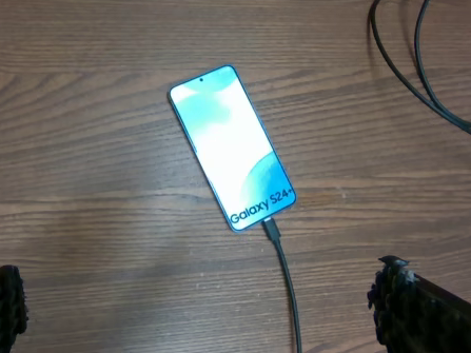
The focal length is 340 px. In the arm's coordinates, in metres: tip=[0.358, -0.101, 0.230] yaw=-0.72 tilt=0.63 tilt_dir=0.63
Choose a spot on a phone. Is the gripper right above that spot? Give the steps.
Phone: at (224, 131)
Where the gripper would land: (148, 236)
Error right in the image ≈ 0.073 m
Error up in the image ≈ 0.104 m
Image right, in the arm's axes = (cos(yaw), sin(yaw)) = (cos(-0.72), sin(-0.72)) = (0.752, -0.659)
Image up, in the arm's axes = (-sin(yaw), cos(yaw)) = (0.659, 0.752)
Move = error right × image right + error up × image up = 0.073 × (0.752, -0.659) + 0.104 × (0.659, 0.752) = (0.123, 0.030) m
Goal = tip + move = (0.358, -0.101) + (0.123, 0.030) = (0.481, -0.071) m
Length of the move = √(0.123² + 0.030²) = 0.127 m
Lined up (within 0.02 m)? 0.127 ≥ 0.02, so no
